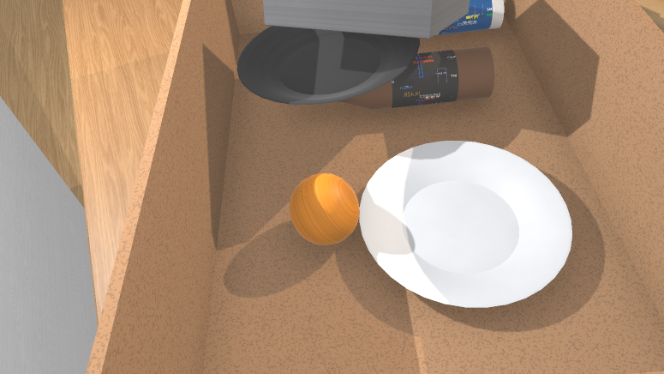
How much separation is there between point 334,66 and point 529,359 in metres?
0.359

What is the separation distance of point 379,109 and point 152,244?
355 millimetres

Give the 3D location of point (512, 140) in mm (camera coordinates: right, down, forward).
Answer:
(201, -52, 563)

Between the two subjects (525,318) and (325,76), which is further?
(325,76)

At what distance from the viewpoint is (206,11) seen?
553 millimetres

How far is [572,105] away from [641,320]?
0.750 feet

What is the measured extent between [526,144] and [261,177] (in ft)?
0.967

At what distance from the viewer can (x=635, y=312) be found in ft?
1.400

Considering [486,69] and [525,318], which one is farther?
[486,69]

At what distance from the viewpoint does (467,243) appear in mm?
478

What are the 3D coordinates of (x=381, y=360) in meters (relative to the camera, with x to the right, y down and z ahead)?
(0.041, 0.143, 0.417)

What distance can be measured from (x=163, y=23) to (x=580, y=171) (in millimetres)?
638

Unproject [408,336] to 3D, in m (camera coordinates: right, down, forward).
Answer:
(0.064, 0.127, 0.428)

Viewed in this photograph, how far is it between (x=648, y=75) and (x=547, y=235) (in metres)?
0.156

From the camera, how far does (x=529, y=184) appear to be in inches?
19.77

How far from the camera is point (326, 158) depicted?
0.568m

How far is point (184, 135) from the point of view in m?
0.431

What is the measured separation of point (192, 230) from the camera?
1.404 feet

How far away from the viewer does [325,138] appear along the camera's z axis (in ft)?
1.931

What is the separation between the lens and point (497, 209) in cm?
50.0
